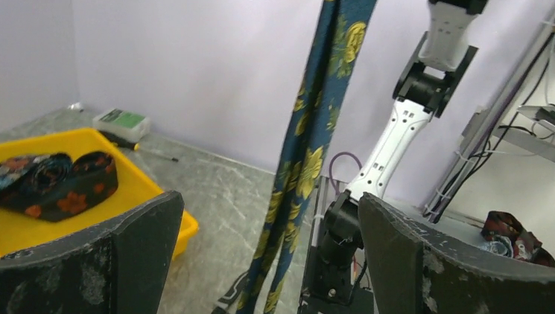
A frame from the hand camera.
Quick one: depth of the point at (x=545, y=225), in millimeters?
904 millimetres.

Let me know the depth of the yellow tray @ (x=12, y=233). Use millimeters.
495 millimetres.

Which of the two, the point at (x=549, y=39) or the point at (x=552, y=169), is further from the camera?
The point at (x=552, y=169).

farther from camera: the point at (x=401, y=155) or the point at (x=287, y=62)?
The point at (x=287, y=62).

Find the distance between the yellow tray @ (x=12, y=233) and the point at (x=287, y=62). Use millimeters.
600 millimetres.

depth from camera for the point at (x=536, y=260)
Use millimeters.
697 millimetres.

I want to know how far the point at (x=366, y=107) is from the camera. Use millimeters.
756 millimetres.

